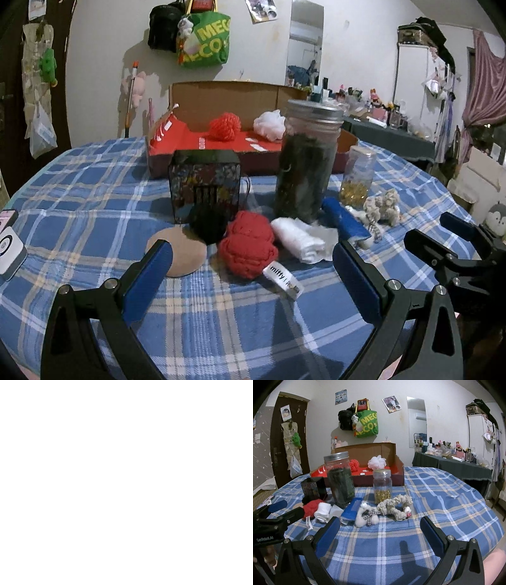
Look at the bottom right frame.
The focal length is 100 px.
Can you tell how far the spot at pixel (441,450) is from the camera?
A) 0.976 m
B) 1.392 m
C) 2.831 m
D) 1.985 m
A
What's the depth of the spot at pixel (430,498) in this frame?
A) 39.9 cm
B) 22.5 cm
B
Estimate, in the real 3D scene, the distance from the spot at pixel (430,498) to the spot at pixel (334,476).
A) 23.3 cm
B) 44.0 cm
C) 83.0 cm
A
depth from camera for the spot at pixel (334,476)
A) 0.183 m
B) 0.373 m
A
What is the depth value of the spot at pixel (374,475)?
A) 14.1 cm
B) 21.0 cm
B
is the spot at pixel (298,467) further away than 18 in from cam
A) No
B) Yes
B
